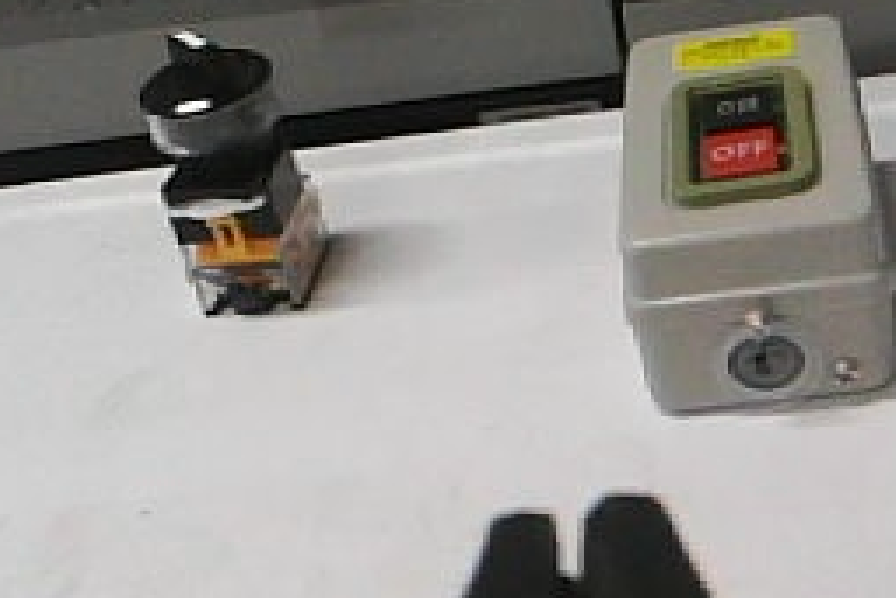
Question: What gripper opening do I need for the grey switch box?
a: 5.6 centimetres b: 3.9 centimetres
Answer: a

